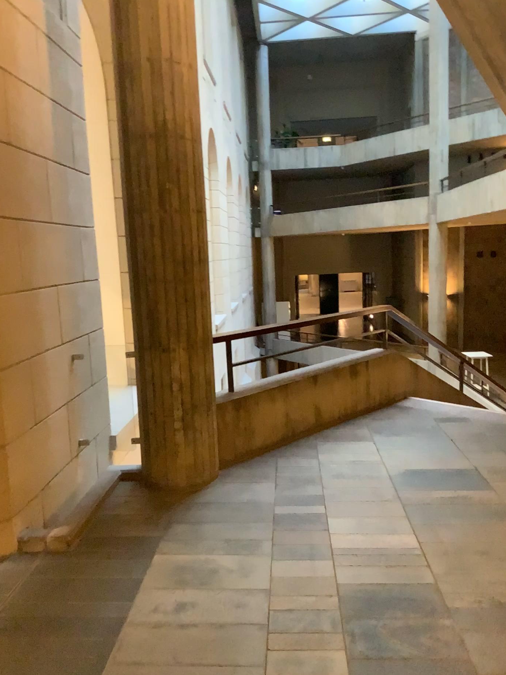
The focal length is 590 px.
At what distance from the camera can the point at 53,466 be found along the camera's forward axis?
356 cm

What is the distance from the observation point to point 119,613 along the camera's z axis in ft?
8.30

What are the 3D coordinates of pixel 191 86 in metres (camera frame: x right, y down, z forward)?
(-0.37, -1.52, 3.53)

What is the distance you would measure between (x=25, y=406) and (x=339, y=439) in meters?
2.49

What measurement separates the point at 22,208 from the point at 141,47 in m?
1.19

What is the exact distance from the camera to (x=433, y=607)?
249 cm

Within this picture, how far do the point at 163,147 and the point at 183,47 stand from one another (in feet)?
1.96

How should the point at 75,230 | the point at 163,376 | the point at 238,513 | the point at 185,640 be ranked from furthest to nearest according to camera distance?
the point at 75,230 > the point at 163,376 > the point at 238,513 > the point at 185,640

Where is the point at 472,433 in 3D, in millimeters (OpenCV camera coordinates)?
(1729, 761, 4623)

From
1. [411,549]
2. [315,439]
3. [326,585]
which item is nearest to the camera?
[326,585]

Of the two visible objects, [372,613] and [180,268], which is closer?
[372,613]

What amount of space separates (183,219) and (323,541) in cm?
203

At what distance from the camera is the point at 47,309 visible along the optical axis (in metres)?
3.48

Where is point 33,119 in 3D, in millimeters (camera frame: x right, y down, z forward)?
(-1257, -1250, 3353)

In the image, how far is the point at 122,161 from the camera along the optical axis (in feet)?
11.7

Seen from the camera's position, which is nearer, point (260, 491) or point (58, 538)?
point (58, 538)

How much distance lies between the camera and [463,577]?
2.70 m

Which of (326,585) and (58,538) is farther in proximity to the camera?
(58,538)

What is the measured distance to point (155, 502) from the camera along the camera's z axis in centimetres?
362

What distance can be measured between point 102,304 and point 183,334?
1.17 meters

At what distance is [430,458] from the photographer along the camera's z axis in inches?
164

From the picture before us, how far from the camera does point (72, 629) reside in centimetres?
243

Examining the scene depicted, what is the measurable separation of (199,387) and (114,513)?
0.92 m
